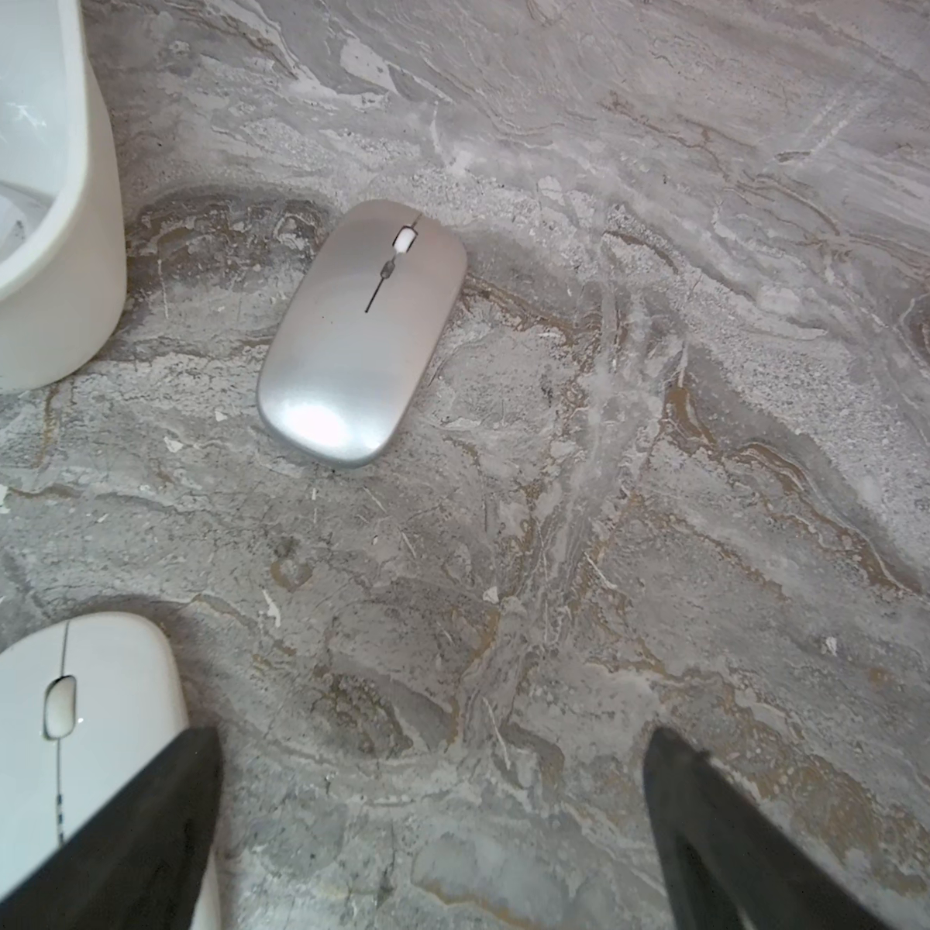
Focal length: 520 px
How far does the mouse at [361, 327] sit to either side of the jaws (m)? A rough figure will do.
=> Left: 0.03 metres
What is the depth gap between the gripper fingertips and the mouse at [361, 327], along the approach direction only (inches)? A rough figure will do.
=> 5 inches
